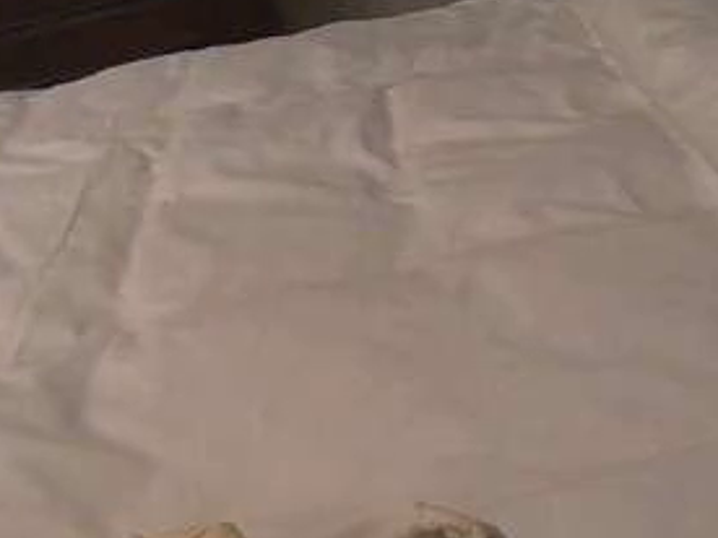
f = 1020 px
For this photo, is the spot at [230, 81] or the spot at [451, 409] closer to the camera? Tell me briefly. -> The closer one is the spot at [451, 409].
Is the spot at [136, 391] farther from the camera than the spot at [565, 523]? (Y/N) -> Y
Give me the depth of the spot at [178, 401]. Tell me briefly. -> Roughly 77cm from the viewpoint.
